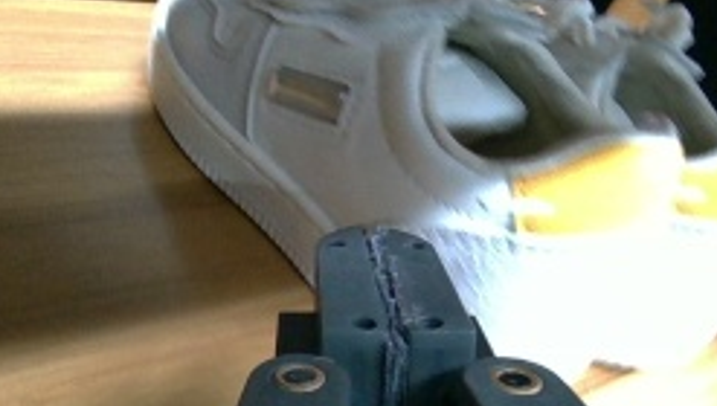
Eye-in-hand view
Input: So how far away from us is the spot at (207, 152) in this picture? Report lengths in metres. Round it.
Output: Approximately 0.16 metres.
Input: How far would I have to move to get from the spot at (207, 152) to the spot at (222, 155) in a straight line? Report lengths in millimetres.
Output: Approximately 7 millimetres.
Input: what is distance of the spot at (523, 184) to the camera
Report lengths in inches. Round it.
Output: Approximately 5 inches.
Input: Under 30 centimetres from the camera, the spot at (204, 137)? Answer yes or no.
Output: Yes.
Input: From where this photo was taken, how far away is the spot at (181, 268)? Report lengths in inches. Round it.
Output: Approximately 6 inches.
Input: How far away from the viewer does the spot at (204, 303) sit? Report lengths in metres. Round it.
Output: Approximately 0.14 metres.
